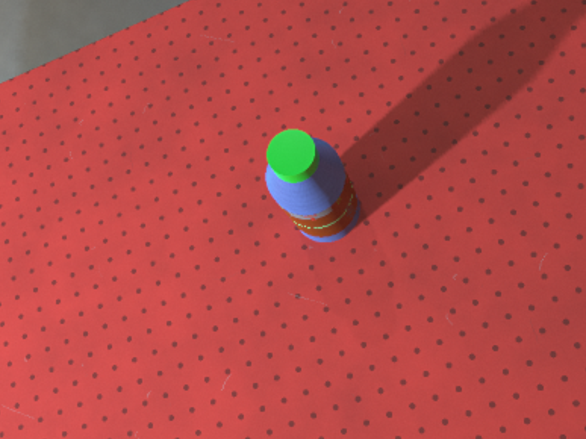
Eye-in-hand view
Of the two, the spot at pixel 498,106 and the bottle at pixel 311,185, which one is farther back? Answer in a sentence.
The farther one is the spot at pixel 498,106.
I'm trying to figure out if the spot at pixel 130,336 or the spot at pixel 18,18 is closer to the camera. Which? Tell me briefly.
the spot at pixel 130,336
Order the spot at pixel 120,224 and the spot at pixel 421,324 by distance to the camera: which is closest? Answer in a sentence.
That would be the spot at pixel 421,324.
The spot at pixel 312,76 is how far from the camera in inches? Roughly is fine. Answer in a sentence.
The camera is 23 inches from the spot at pixel 312,76.
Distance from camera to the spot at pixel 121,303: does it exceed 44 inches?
no
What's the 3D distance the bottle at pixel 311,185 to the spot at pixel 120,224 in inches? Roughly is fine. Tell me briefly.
Roughly 8 inches.
